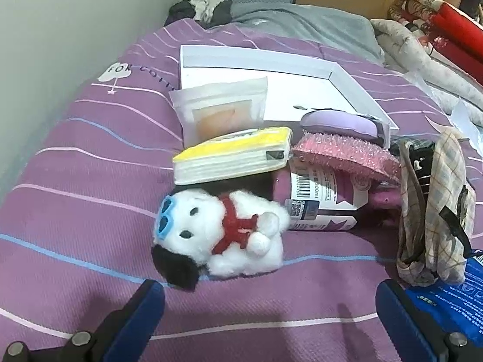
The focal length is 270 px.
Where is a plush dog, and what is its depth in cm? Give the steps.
Location: (219, 230)
Endpoints: (220, 279), (222, 195)
Size in the image = √((222 − 220)² + (279 − 195)²) = 84 px
Real size ≈ 4.5 cm
Depth = focal length × real size / size in the image = 270 × 4.5 / 84 = 14.5 cm
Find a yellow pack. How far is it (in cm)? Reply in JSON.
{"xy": [228, 156], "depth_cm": 14.3}
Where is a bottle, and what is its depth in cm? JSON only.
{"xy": [317, 199], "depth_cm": 17.8}
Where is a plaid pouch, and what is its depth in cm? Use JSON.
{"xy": [435, 199], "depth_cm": 12.4}
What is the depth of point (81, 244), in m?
0.13
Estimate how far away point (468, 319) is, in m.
0.12
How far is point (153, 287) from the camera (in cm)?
9.8
